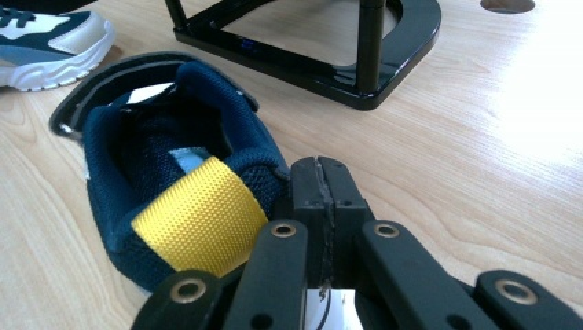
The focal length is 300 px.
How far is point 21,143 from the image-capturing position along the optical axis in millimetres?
264

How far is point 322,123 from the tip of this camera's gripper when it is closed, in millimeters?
128

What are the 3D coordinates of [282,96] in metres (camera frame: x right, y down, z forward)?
(-0.007, -0.060, 0.260)

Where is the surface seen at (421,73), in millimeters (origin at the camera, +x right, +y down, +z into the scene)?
(114, -80, 257)

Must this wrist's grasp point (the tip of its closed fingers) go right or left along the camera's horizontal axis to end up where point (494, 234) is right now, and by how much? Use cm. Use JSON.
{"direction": "right", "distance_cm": 10.0}

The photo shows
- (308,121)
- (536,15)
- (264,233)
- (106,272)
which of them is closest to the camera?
(264,233)

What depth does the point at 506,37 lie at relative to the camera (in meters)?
0.275

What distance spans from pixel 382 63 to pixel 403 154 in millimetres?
93

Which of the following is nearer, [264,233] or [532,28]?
[264,233]

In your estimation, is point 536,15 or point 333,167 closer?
point 333,167

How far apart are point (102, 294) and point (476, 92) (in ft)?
0.952

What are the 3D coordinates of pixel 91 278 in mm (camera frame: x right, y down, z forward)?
(-116, 66, 172)

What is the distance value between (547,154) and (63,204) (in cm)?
32.8

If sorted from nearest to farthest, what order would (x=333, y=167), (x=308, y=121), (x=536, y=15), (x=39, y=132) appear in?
(x=333, y=167)
(x=308, y=121)
(x=39, y=132)
(x=536, y=15)

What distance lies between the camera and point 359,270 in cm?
7.5

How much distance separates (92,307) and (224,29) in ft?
1.030

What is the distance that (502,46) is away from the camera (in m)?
0.268

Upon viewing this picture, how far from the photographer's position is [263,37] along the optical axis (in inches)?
13.16

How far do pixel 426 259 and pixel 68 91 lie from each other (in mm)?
377

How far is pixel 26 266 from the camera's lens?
0.183 meters

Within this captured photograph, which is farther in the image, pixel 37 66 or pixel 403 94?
pixel 37 66

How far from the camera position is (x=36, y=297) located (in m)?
0.168

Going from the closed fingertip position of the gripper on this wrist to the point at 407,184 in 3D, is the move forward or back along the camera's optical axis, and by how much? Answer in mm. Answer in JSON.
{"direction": "forward", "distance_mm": 74}

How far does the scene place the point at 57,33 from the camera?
303 mm

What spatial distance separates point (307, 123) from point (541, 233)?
6.23 inches

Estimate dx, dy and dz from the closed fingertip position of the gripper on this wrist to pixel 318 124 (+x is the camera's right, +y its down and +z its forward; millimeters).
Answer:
(13, -40, 120)

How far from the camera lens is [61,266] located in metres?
0.180
